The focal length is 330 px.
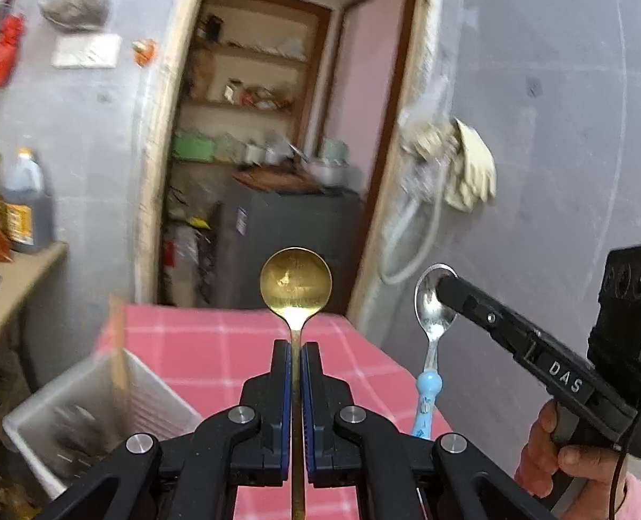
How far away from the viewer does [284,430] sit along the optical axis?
74mm

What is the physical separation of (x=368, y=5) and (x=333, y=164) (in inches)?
40.57

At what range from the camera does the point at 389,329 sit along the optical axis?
117.7 cm

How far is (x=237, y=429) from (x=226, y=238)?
1.54 metres

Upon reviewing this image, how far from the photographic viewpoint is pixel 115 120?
623mm

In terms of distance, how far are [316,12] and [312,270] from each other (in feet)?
7.52

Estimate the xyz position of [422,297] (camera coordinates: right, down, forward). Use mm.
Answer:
(65, 23, 199)

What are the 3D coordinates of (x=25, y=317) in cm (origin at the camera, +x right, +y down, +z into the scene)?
(-86.9, 16.6, 66.5)

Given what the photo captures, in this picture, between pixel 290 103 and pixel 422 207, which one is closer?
pixel 422 207

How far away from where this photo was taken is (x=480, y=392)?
2.508ft

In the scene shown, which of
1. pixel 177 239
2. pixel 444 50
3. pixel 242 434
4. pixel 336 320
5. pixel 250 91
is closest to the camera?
pixel 242 434

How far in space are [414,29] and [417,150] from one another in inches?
17.52

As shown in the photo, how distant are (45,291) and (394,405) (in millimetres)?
920

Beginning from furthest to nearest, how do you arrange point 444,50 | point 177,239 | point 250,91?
point 250,91, point 177,239, point 444,50

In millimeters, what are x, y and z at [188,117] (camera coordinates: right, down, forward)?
(-836, -930, 1847)

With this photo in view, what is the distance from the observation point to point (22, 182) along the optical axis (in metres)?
0.51

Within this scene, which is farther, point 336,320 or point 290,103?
point 290,103

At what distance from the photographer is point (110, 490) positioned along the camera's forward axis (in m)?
0.05

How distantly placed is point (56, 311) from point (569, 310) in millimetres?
1321

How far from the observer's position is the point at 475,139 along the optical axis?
2.569 feet

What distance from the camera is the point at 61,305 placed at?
71.2cm

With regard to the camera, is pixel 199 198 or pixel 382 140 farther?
pixel 199 198

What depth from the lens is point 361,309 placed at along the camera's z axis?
1138 mm
